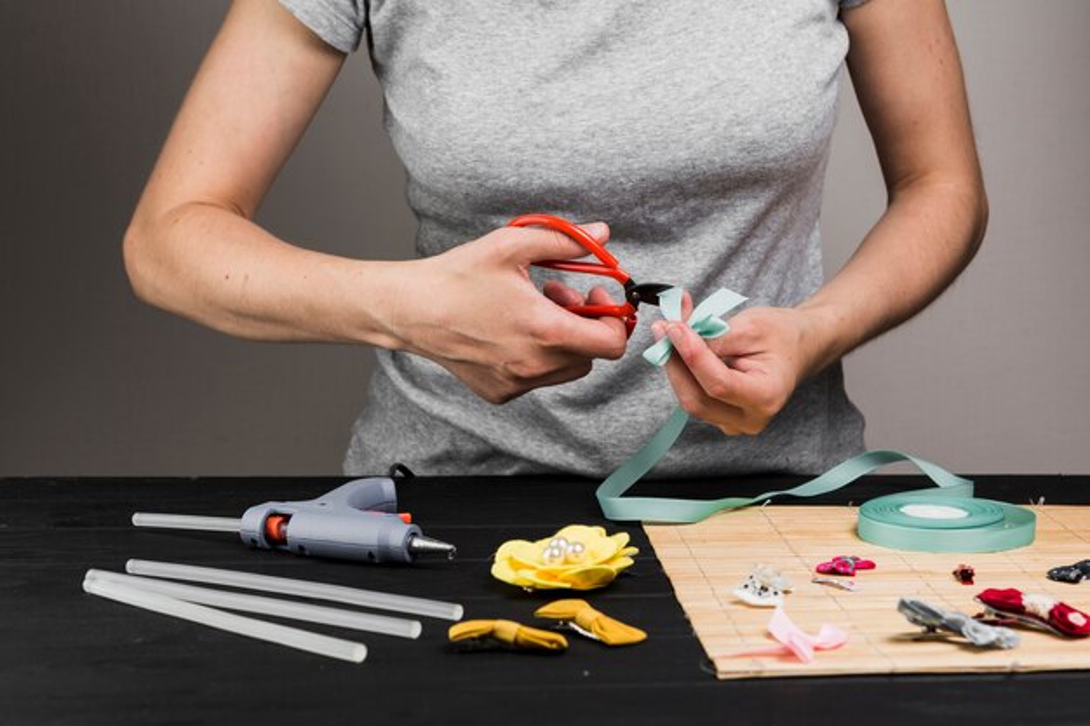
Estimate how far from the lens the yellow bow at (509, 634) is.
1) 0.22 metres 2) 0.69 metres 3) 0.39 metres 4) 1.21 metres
4
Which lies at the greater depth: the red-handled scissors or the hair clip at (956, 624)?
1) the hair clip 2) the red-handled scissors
2
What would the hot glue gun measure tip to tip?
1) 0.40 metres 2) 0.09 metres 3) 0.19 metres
3
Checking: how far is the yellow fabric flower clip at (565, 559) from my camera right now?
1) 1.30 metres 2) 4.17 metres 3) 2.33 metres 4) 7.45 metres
1
